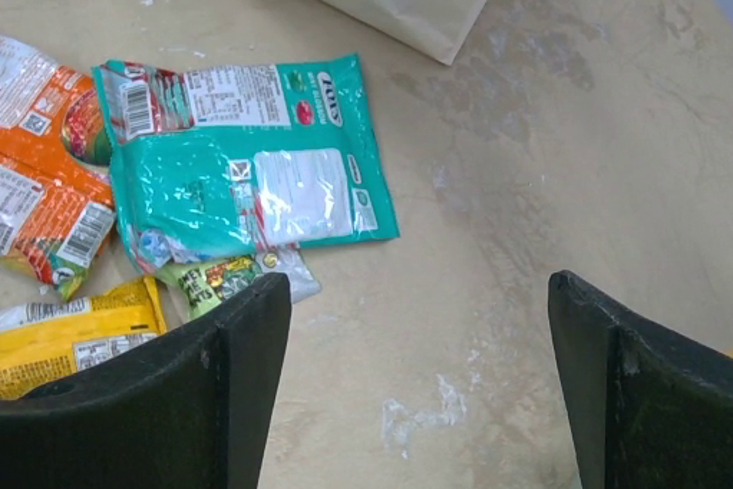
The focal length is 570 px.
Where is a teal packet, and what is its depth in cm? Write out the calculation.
Pixel: (235, 161)
Opposite edges: (109, 170), (373, 131)
Size in pixels = sqrt((373 - 109)^2 + (170 - 131)^2) = 267 px
Physical size: about 16.9 cm
Distance from the camera = focal length * physical size / size in pixels = 570 * 16.9 / 267 = 36.1 cm
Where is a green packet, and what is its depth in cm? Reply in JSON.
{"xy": [210, 283], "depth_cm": 33.9}
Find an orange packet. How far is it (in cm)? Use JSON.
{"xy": [32, 208], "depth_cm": 31.1}
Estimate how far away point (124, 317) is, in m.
0.317
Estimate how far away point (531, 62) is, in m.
0.467
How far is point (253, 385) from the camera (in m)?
0.117
